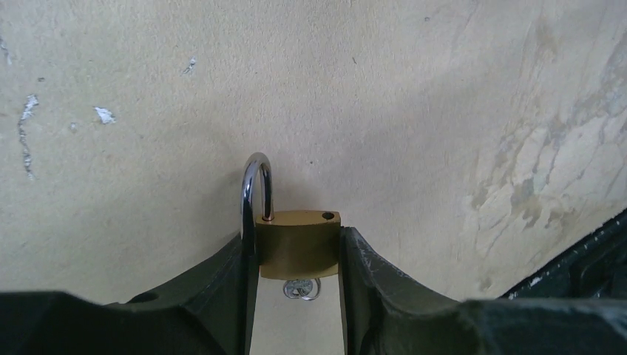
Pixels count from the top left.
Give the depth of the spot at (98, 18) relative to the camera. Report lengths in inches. about 4.3 inches
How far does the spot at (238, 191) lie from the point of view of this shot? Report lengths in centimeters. about 14.7 centimeters
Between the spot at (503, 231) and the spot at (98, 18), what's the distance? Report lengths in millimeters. about 270 millimeters
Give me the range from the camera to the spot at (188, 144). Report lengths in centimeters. about 13.2 centimeters
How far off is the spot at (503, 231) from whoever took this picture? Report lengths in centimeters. about 23.9 centimeters
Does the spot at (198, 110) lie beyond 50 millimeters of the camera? yes
